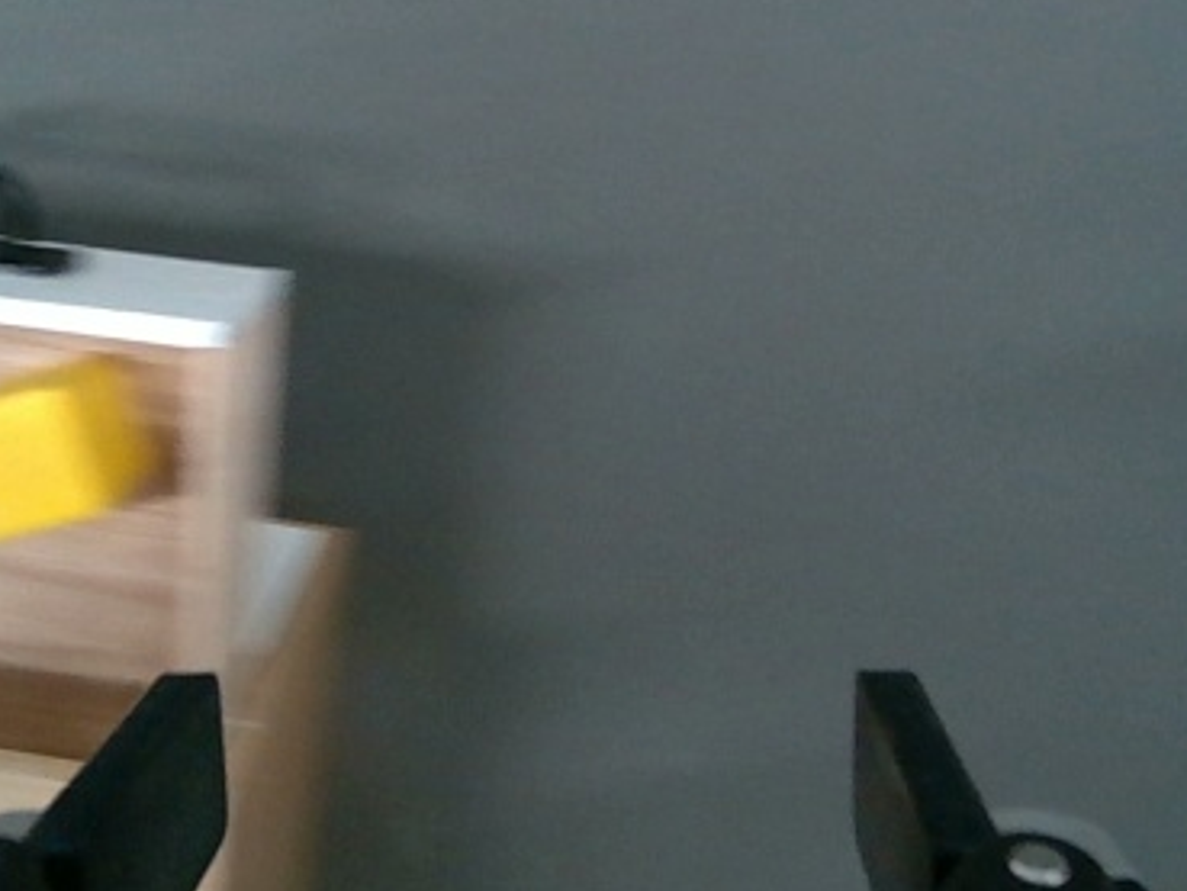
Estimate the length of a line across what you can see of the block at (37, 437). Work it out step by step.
True size ≈ 5.6 cm
Endpoints: (16, 379), (69, 521)
Apparent size = √((69 - 16)² + (521 - 379)²) = 152 px
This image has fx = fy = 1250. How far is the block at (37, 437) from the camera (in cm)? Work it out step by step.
Distance = focal length × true size / apparent size = 1250 × 5.6 / 152 = 46.1 cm
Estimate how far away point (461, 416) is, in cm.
61.1
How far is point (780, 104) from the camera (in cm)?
57.0
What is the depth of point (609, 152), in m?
0.576
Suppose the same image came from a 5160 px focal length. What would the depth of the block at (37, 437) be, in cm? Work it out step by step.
Distance = focal length × true size / apparent size = 5160 × 5.6 / 152 = 190.1 cm
